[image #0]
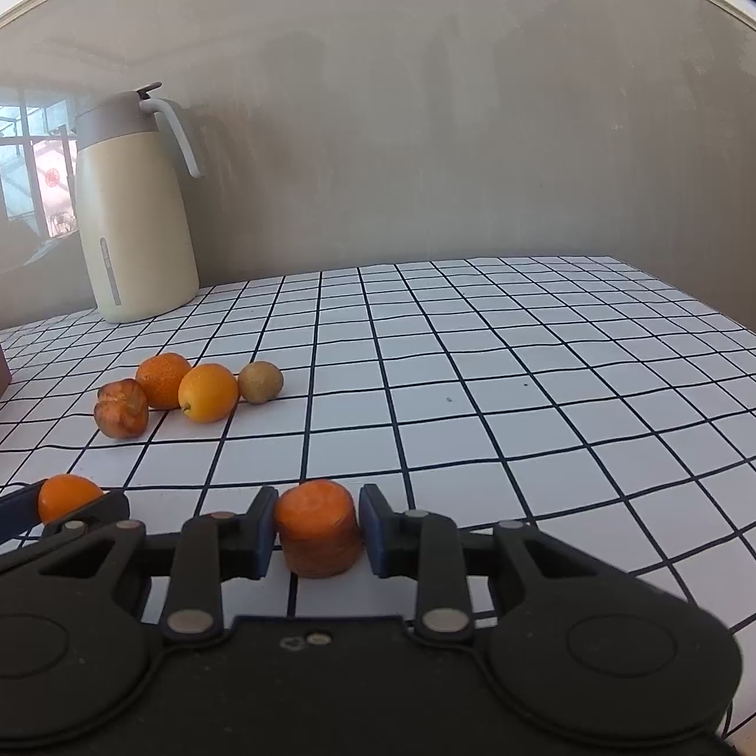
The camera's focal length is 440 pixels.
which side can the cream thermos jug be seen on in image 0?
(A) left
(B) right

(A)

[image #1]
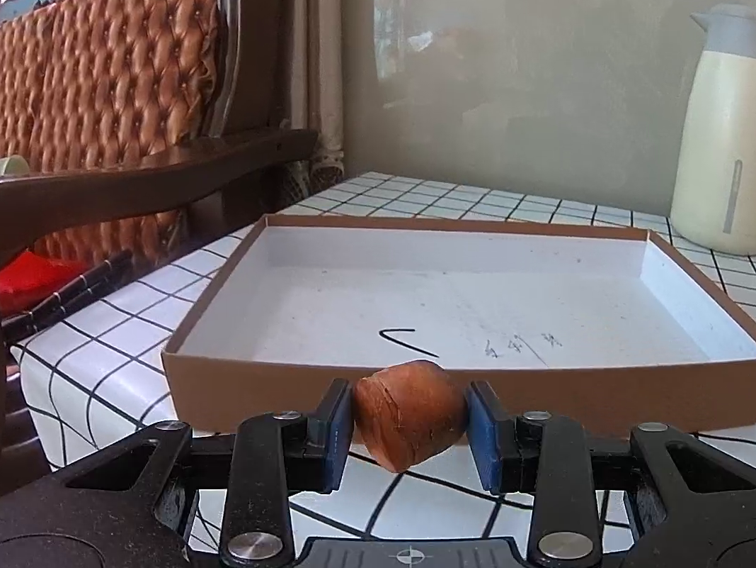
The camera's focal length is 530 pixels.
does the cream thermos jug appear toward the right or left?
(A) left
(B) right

(B)

